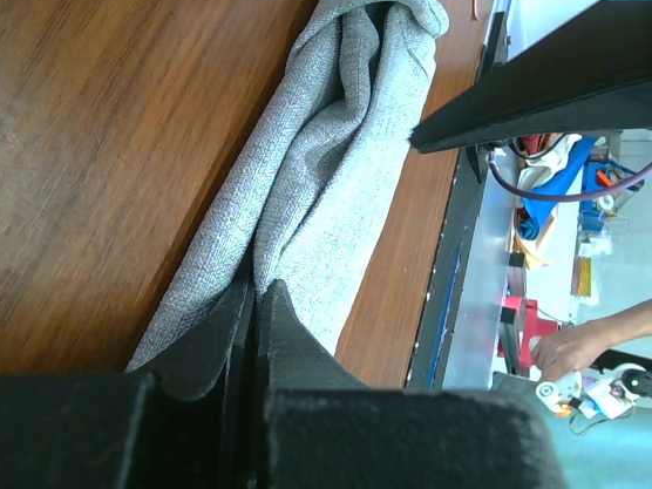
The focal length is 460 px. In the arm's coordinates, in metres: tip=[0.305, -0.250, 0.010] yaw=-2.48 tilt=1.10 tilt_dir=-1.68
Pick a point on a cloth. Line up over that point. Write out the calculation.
Cloth: at (306, 190)
Spot straight below the gripper: (238, 281)
Error right in the picture ≈ 0.009 m
Error up in the picture ≈ 0.031 m
Picture right, in the arm's axes = (cos(yaw), sin(yaw)) = (cos(-2.48), sin(-2.48)) = (-0.789, -0.614)
Picture up, in the arm's axes = (-sin(yaw), cos(yaw)) = (0.614, -0.789)
Move = error right · picture right + error up · picture up = 0.009 · (-0.789, -0.614) + 0.031 · (0.614, -0.789) = (0.012, -0.030) m
Target = tip + move = (0.305, -0.250) + (0.012, -0.030) = (0.317, -0.280) m
Length of the move = √(0.012² + (-0.030)²) = 0.032 m
Lined up to begin with (within 0.02 m)? 0.032 ≥ 0.02, so no
